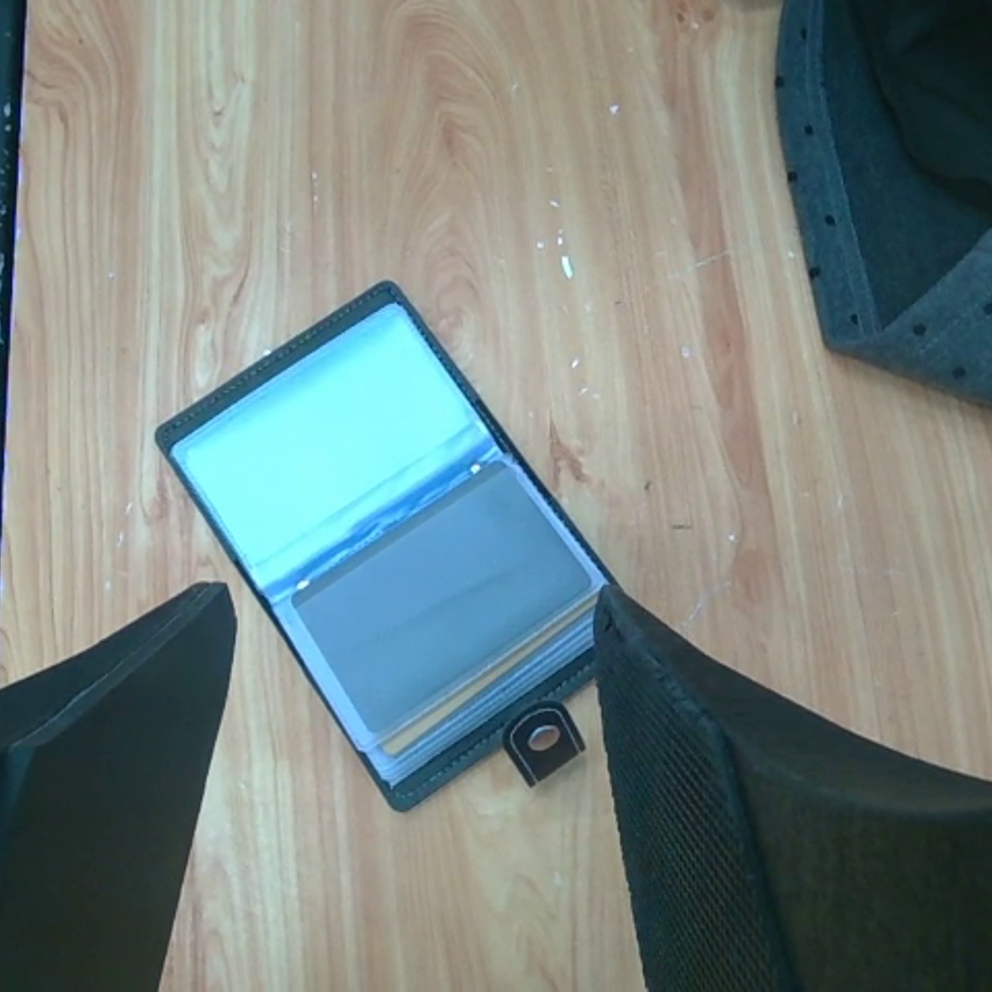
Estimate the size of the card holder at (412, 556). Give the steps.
Physical size ≈ 15.1 cm
Edges: (273, 354), (516, 714)
Size in pixels = √((516 − 273)² + (714 − 354)²) = 434 px
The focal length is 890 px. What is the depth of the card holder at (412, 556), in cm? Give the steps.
Distance from the camera = focal length × physical size / size in pixels = 890 × 15.1 / 434 = 31.0 cm
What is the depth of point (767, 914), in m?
0.07
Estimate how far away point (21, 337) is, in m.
0.33
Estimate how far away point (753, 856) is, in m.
0.07
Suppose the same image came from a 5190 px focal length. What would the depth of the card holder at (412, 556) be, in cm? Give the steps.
Distance from the camera = focal length × physical size / size in pixels = 5190 × 15.1 / 434 = 180.6 cm
